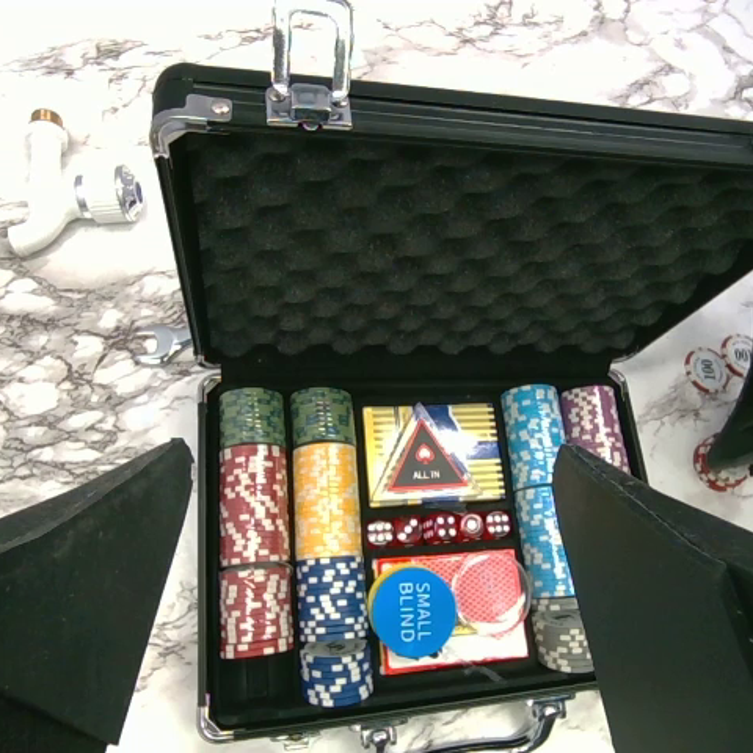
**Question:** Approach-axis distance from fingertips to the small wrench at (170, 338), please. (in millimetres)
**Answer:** 211 millimetres

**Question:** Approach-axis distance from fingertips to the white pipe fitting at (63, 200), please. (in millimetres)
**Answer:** 280 millimetres

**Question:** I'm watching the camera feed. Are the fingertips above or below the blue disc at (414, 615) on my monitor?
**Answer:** above

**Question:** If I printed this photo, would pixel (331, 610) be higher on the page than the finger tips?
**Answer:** no

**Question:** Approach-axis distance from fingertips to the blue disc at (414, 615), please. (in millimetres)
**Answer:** 44 millimetres

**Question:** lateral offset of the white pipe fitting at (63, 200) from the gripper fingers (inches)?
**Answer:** left: 8.6 inches

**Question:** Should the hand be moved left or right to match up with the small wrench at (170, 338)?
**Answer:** left

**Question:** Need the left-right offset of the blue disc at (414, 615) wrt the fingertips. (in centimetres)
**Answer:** right: 1.7 centimetres

